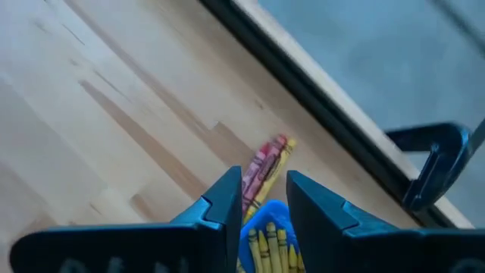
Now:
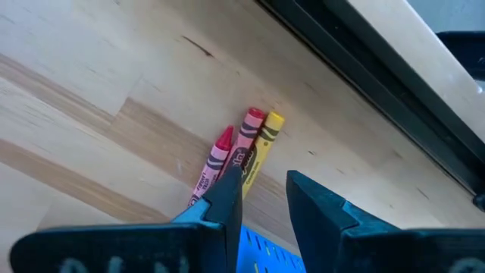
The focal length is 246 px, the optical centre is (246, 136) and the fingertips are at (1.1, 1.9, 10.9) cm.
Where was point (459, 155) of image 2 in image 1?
[390, 176]
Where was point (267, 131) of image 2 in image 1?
[287, 147]
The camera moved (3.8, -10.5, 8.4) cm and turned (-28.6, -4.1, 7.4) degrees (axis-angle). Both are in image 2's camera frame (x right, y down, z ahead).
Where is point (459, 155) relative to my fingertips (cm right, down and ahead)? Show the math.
Same point in image 1: (390, 176)
Lens distortion: small
Without the rotation = (390, 176) rotated by (28.6, 4.1, -7.4) degrees = (422, 25)
Parallax in y = 25 - 155 = -130 px
Pixels from centre = 25 - 136 = -111 px
Depth = (focal length * move down - pixels from centre * move ahead) / parallax = (246 * (-10.5) - (-111) * 8.4) / (-130) = (-2583 - (-932.4)) / (-130) = -1650.6 / (-130) = 12.7 cm
Right of the camera = (x - centre x) * depth / focal length = (459 - 246) * 12.7 / 246 = 11.0 cm
Down from the camera = (y - centre y) * depth / focal length = (155 - 136) * 12.7 / 246 = 1.0 cm
From the fingertips = (right, down, depth) - fingertips = (11.0, 1.0, 12.7) - (1.1, 1.9, 10.9) = (9.9, -0.9, 1.8) cm
Between the fingers? no
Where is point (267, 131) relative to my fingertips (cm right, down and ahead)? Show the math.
Same point in image 1: (287, 147)
Lens distortion: small
Without the rotation = (287, 147) rotated by (28.6, 4.1, -7.4) degrees = (304, 7)
Parallax in y = 7 - 131 = -124 px
Pixels from centre = 7 - 136 = -129 px
Depth = (focal length * move down - pixels from centre * move ahead) / parallax = (246 * (-10.5) - (-129) * 8.4) / (-124) = (-2583 - (-1083.6)) / (-124) = -1499.4 / (-124) = 12.1 cm
Right of the camera = (x - centre x) * depth / focal length = (267 - 246) * 12.1 / 246 = 1.0 cm
Down from the camera = (y - centre y) * depth / focal length = (131 - 136) * 12.1 / 246 = -0.2 cm
From the fingertips = (right, down, depth) - fingertips = (1.0, -0.2, 12.1) - (1.1, 1.9, 10.9) = (-0.1, -2.1, 1.2) cm
Between the fingers? no
